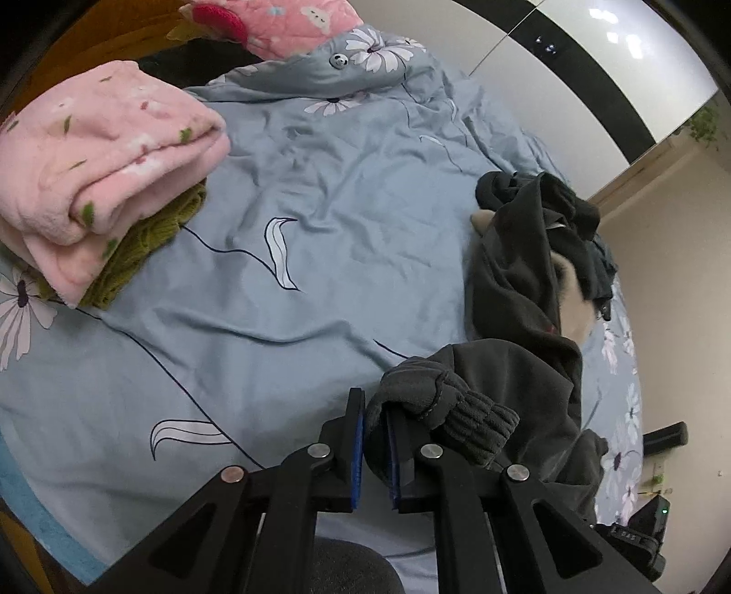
what is distance of the spot at pixel (208, 139) to the camera
Give it in centimetres.

15.9 centimeters

Is the spot at pixel (135, 296) set back farther from the camera than the spot at pixel (167, 179)? Answer yes or no.

Yes

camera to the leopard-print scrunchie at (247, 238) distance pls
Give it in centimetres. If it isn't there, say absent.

absent

Where in the image do you see a bed, and how far from the camera (in centimetres)? If it isn't there, say absent.

(320, 256), 29.0 centimeters

